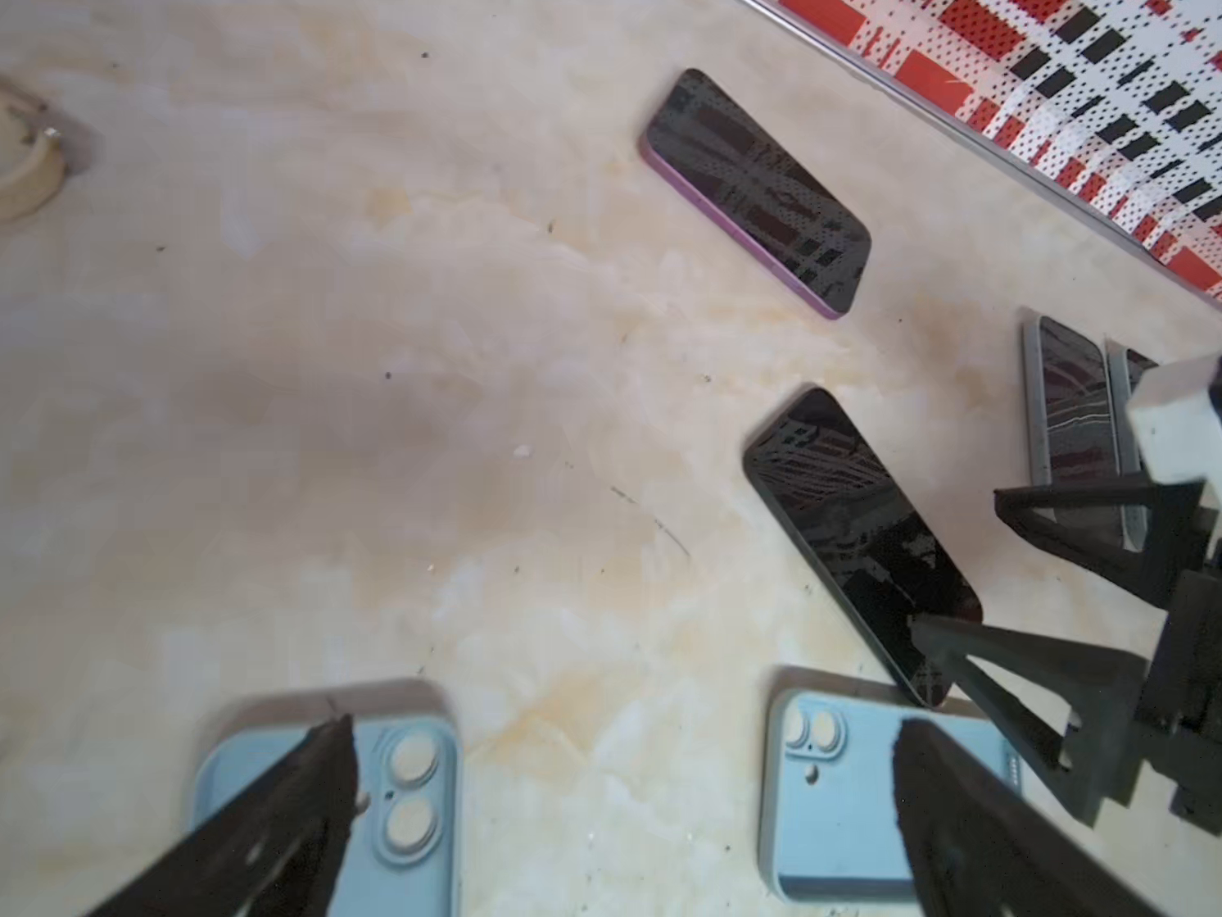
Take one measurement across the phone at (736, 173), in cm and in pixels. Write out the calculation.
True size ≈ 14.5 cm
Edge pixels: (661, 105), (858, 284)
Apparent size = √((858 − 661)² + (284 − 105)²) = 266 px
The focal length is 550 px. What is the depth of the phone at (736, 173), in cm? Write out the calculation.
Depth = focal length × true size / apparent size = 550 × 14.5 / 266 = 30.0 cm
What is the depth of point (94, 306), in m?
0.183
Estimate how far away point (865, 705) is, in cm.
26.1
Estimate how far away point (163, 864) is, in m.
0.061
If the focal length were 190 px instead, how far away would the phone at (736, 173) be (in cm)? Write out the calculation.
Depth = focal length × true size / apparent size = 190 × 14.5 / 266 = 10.4 cm
